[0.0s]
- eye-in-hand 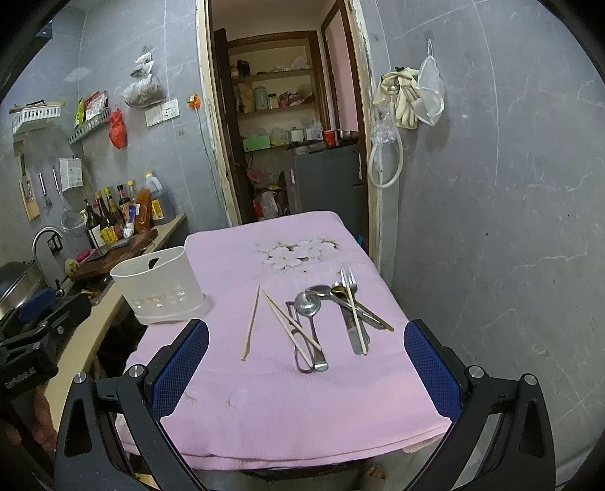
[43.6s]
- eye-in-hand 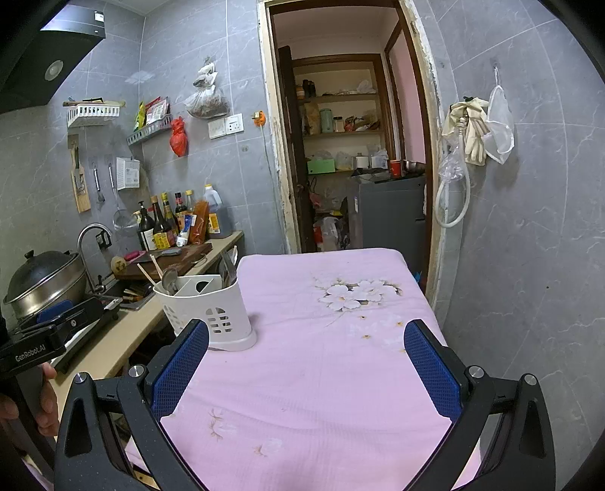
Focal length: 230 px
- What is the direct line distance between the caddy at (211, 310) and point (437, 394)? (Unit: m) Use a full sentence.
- A string stretched from the caddy at (211, 310) to point (437, 394) would measure 0.352 m.
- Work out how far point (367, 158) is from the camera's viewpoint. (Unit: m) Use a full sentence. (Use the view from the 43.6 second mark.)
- The camera is separated from point (367, 158) by 2.002 m.
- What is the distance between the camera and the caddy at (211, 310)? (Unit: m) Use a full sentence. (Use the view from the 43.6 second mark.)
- The caddy at (211, 310) sits 0.354 m from the camera.
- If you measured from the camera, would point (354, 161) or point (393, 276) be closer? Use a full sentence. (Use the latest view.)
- Comparing point (354, 161) and point (393, 276), the smaller distance from the camera belongs to point (393, 276).
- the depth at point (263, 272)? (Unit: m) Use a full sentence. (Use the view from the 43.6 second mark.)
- Measured from the camera, point (263, 272) is 0.651 m away.
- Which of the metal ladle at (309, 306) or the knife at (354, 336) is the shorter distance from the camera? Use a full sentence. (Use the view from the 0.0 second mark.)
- Of the metal ladle at (309, 306) and the knife at (354, 336), the camera is closer to the knife.
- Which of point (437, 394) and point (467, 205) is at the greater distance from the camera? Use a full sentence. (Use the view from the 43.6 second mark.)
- Looking at point (437, 394) and point (467, 205), the one further back is point (467, 205).
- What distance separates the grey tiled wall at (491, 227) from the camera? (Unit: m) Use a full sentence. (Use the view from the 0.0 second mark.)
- Measured from the camera, the grey tiled wall at (491, 227) is 0.524 m away.
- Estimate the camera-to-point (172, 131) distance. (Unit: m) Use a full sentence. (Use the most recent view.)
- From the lens, point (172, 131) is about 0.856 m away.
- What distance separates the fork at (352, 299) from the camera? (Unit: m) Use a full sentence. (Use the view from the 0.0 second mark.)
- Relative to the camera, the fork at (352, 299) sits at a depth of 0.378 m.
